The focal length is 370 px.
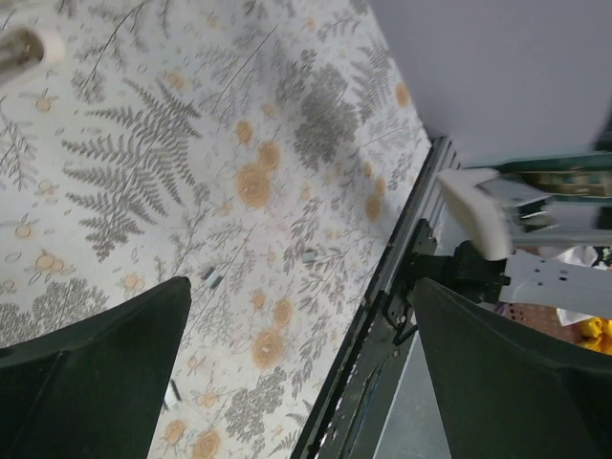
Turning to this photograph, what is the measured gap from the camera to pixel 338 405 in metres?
0.477

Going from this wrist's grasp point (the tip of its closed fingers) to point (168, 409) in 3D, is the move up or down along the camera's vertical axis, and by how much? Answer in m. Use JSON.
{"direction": "down", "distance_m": 0.131}

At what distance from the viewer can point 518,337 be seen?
0.085 metres

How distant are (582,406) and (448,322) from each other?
0.053 meters

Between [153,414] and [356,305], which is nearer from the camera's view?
[153,414]

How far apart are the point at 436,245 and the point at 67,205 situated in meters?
0.573

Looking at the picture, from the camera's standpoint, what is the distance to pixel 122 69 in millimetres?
294

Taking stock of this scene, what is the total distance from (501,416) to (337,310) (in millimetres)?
405

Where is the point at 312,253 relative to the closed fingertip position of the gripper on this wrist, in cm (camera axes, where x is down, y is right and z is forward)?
(0.5, 0.9, 29.9)

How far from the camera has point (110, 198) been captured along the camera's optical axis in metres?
0.285

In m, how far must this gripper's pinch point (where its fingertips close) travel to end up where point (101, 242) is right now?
0.201

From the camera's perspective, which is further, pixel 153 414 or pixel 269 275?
pixel 269 275

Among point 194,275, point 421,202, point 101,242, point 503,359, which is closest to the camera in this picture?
point 503,359

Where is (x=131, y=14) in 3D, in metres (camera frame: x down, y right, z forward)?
(-0.179, -0.144, 0.300)

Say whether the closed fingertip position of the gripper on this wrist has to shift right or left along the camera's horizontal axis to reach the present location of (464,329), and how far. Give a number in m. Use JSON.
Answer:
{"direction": "right", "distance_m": 0.046}

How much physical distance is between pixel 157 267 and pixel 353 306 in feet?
0.926

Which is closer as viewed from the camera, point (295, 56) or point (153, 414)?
point (153, 414)

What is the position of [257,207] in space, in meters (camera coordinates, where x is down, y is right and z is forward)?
(-0.028, -0.053, 0.392)

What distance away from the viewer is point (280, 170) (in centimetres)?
41.7

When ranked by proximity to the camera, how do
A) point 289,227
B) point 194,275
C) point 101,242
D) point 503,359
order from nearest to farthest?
point 503,359
point 101,242
point 194,275
point 289,227

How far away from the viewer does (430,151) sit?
2.403 ft

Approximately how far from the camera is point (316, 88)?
1.526 ft

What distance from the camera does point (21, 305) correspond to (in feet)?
0.796

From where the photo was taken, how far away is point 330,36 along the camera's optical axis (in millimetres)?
487

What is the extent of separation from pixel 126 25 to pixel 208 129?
103 millimetres

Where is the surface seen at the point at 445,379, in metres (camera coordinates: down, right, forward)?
(0.045, 0.042, 0.114)

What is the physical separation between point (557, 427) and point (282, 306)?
36.0cm
